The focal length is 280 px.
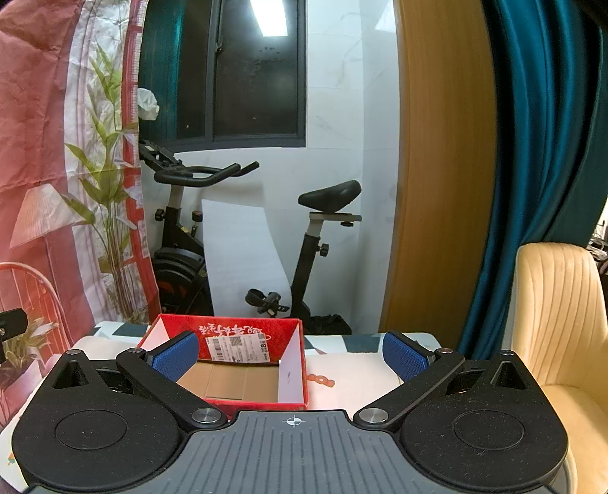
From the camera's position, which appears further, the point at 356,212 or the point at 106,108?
the point at 356,212

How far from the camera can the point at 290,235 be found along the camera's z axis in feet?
4.649

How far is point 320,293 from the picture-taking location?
1543 mm

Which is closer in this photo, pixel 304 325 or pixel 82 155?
pixel 82 155

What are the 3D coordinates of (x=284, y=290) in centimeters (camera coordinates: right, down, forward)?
(-2.4, 10.6, 120.9)

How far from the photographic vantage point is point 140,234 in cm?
98.2

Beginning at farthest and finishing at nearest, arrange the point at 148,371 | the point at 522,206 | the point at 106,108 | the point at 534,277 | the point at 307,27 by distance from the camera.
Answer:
the point at 307,27 → the point at 106,108 → the point at 522,206 → the point at 534,277 → the point at 148,371

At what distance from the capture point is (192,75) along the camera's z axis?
1.305m

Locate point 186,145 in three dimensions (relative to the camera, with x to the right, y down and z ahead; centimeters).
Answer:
(-57.2, -66.2, 138.9)

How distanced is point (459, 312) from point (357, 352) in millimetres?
471

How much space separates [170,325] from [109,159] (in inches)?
23.49

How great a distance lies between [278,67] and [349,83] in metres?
0.416

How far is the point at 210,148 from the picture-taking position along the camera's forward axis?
135.2 cm

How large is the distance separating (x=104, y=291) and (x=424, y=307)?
1.049 meters

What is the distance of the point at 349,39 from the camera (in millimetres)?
1053

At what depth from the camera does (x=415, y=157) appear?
2.274ft

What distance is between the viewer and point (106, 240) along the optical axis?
2.547 feet

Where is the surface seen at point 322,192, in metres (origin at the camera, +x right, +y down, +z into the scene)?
(0.119, -0.272, 1.033)

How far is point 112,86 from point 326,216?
36.92 inches

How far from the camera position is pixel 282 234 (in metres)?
1.417

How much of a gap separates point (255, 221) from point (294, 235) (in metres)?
0.223

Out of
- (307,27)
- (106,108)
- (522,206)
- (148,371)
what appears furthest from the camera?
(307,27)
